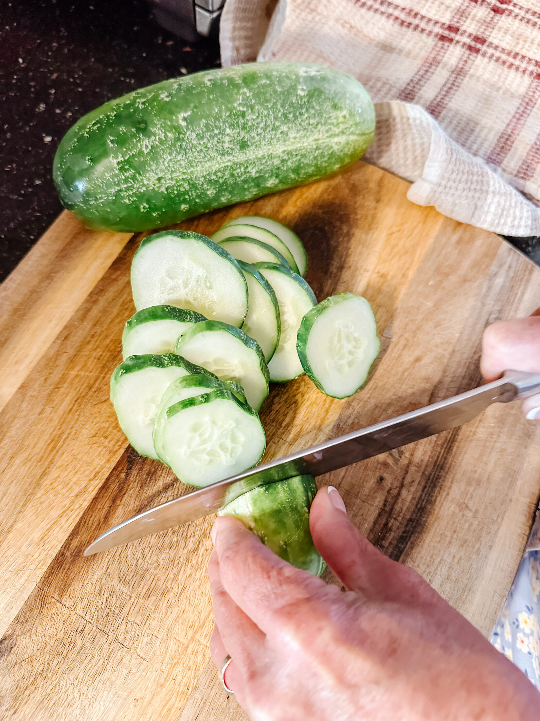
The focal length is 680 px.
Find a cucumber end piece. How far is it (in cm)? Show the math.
Pixel: (281, 520)
Edges: (256, 488), (323, 569)
Span in the image = √((323 - 256)² + (569 - 488)²) = 105 px
Real span ≈ 4.7 cm
Depth = focal length · real span / span in the image = 680 · 4.7 / 105 = 30.4 cm
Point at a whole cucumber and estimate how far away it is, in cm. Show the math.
Pixel: (210, 143)
Edges: (55, 182), (370, 102)
Span in the image = √((370 - 55)² + (182 - 102)²) = 325 px
Real span ≈ 17.8 cm
Depth = focal length · real span / span in the image = 680 · 17.8 / 325 = 37.2 cm
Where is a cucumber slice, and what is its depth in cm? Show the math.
Pixel: (290, 318)
Edges: (287, 269), (287, 380)
Span in the image = 380 - 269 = 111 px
Real span ≈ 5.7 cm
Depth = focal length · real span / span in the image = 680 · 5.7 / 111 = 34.9 cm
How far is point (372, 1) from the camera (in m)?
0.45
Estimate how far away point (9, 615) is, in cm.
31.6
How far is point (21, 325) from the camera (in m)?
0.37
